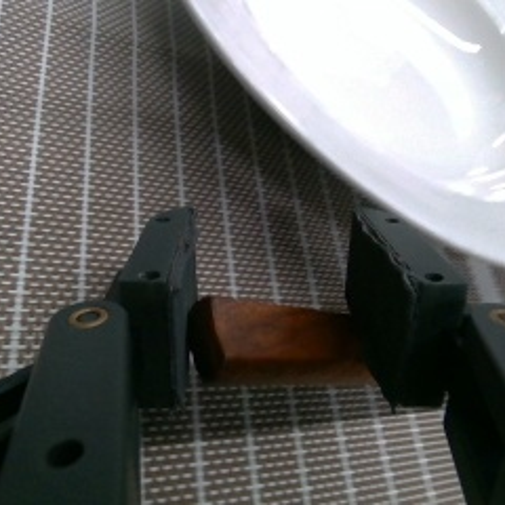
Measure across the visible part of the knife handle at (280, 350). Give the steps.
Real span ≈ 1.6 cm
Endpoints: (279, 383), (282, 306)
Span in the image = √((282 − 279)² + (383 − 306)²) = 77 px
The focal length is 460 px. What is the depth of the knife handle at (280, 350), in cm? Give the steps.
Distance = focal length × real span ÷ span in the image = 460 × 1.6 ÷ 77 = 9.6 cm
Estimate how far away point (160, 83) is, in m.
0.141
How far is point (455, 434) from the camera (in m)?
0.075
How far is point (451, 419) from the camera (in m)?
0.077
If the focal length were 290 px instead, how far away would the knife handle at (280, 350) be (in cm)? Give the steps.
Distance = focal length × real span ÷ span in the image = 290 × 1.6 ÷ 77 = 6.0 cm
